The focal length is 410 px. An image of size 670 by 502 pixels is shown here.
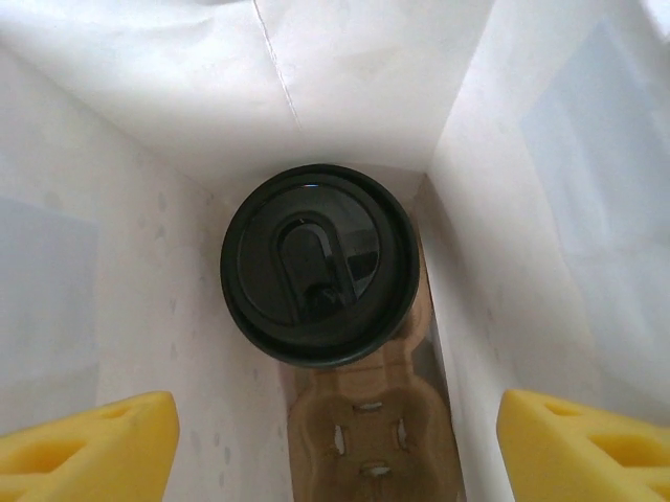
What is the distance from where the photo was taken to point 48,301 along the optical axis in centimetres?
9.8

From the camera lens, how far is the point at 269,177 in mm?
187

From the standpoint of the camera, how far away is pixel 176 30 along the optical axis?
3.81 inches

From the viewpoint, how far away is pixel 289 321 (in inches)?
6.44

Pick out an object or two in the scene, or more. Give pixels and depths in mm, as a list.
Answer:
- takeout coffee (319, 261): 165 mm
- cardboard carrier (361, 434): 299 mm

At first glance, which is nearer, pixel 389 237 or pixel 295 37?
pixel 295 37

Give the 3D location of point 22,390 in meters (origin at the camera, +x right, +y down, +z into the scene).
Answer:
(-0.068, 0.030, 0.089)

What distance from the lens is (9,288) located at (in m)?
0.089

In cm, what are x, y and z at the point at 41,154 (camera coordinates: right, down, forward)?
(-7.3, -2.5, 10.2)

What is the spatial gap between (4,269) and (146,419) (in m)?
0.046

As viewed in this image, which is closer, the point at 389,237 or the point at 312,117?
the point at 312,117

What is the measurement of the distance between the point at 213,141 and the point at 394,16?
0.080m

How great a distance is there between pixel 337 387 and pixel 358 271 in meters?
0.139

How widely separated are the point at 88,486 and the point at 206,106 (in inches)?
4.12

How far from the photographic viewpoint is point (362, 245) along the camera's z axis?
0.541ft

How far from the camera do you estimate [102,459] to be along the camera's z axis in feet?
0.217

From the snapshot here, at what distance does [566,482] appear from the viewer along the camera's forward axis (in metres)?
0.068

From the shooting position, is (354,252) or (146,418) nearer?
(146,418)
